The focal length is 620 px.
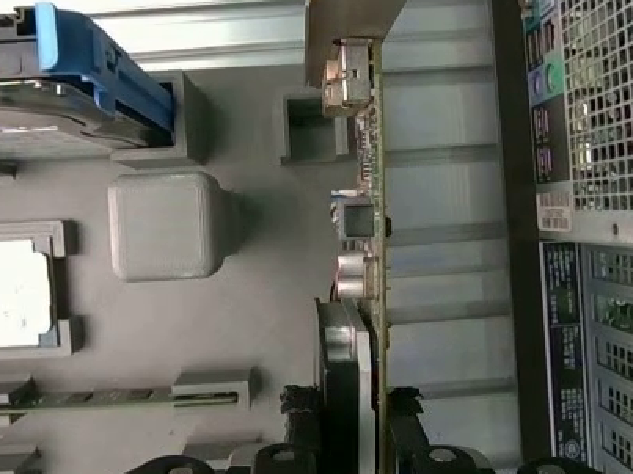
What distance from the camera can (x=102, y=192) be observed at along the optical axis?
0.302 metres

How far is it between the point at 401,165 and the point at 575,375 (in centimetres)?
13.3

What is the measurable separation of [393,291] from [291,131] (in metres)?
0.095

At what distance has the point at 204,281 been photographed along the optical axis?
0.306 m

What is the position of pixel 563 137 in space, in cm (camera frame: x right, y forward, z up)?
(10.5, 26.2, 4.3)

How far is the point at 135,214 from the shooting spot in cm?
16.5

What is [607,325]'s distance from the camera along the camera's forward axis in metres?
0.278

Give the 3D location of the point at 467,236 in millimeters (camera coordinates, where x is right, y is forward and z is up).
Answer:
(76, 312, 0)

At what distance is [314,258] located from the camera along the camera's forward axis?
12.10 inches

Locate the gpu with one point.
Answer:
(369, 234)

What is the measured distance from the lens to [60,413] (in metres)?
0.307

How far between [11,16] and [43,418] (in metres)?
0.219

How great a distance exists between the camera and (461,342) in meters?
0.314

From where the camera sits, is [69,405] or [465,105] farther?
[465,105]

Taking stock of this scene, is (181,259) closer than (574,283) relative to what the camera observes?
Yes

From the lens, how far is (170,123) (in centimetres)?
26.2

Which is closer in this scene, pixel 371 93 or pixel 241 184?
pixel 371 93

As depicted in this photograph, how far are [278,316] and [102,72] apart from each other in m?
0.168
